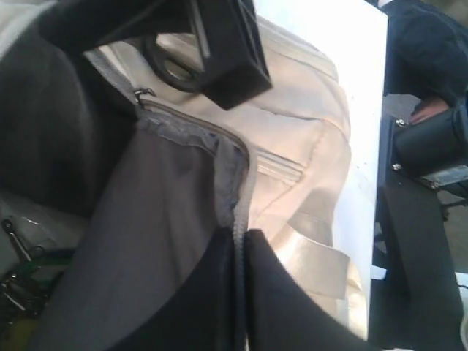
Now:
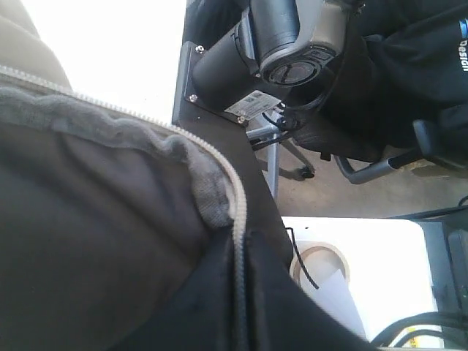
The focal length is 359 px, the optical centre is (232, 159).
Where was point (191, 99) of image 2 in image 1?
[395, 168]
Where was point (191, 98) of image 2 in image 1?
[394, 166]
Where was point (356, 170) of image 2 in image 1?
out of view
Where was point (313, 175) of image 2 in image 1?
[447, 219]
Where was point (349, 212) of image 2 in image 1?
out of view
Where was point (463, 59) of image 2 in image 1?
out of view
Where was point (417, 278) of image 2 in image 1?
out of view
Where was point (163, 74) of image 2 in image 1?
[369, 144]
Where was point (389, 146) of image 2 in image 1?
out of view
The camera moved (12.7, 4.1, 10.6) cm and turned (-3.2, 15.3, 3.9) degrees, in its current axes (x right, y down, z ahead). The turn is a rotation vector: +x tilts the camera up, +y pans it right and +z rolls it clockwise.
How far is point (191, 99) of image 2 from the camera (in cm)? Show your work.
Match in image 1: (395, 168)
Lens distortion: small
With the camera's turn undone = (395, 168) rotated by (3.2, -15.3, -3.9) degrees = (289, 141)
Disparity in x = 289 - 191 = 98 px
Pixels from centre = 289 - 232 = 57 px
Depth = (focal length * move right - pixels from centre * move ahead) / disparity = (359 * 12.7 - 57 * 10.6) / 98 = (4559.3 - 604.2) / 98 = 3955.1 / 98 = 40.4 cm
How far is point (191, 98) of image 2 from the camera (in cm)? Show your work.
Match in image 1: (394, 166)
Lens distortion: small
With the camera's turn undone = (394, 166) rotated by (3.2, -15.3, -3.9) degrees = (288, 139)
Disparity in x = 288 - 191 = 97 px
Pixels from centre = 288 - 232 = 56 px
Depth = (focal length * move right - pixels from centre * move ahead) / disparity = (359 * 12.7 - 56 * 10.6) / 97 = (4559.3 - 593.6) / 97 = 3965.7 / 97 = 40.9 cm
